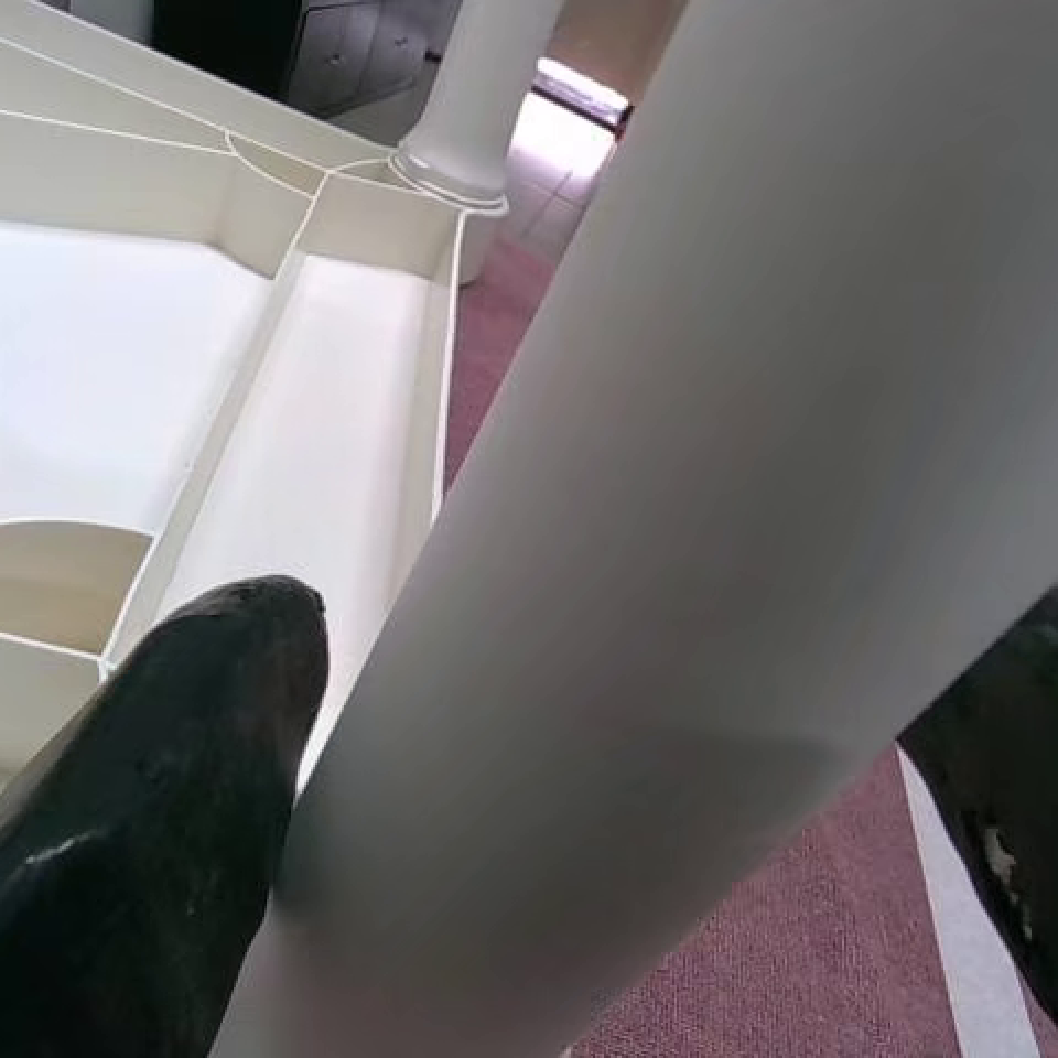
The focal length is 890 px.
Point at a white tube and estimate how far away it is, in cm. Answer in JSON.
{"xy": [856, 494], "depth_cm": 5.4}
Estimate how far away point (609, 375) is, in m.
0.06
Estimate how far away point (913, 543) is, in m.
0.05
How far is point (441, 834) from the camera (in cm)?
6.9
